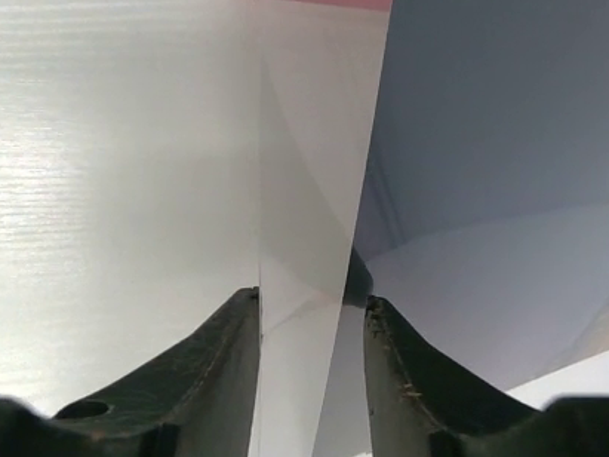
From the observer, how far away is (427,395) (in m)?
0.082

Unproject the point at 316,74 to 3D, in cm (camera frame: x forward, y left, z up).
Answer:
(22.3, -0.5, 5.9)

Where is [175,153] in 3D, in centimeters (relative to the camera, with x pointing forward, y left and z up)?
(21.4, 4.7, 2.7)

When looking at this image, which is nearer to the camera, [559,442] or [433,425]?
[559,442]

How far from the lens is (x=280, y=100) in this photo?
0.726ft

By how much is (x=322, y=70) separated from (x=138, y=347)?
4.96 inches

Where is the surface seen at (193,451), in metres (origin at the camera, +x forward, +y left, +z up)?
(0.069, 0.013, -0.027)

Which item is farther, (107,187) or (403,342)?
(107,187)

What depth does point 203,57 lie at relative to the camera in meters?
0.212

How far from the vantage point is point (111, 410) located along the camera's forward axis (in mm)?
75

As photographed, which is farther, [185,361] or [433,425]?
[185,361]

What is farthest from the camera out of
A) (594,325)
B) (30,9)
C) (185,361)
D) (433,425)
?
(594,325)

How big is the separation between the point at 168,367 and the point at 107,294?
0.129m

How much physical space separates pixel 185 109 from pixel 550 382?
0.692 feet

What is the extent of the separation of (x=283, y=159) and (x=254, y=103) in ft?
0.078

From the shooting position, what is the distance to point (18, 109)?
0.197 m

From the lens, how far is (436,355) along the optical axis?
0.331ft

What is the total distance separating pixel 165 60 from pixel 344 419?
0.499 feet

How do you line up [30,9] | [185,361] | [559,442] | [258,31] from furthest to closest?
1. [258,31]
2. [30,9]
3. [185,361]
4. [559,442]

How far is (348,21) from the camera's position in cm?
22.4

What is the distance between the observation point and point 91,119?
0.204 meters

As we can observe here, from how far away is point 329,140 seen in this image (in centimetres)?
22.6

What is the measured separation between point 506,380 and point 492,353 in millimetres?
31
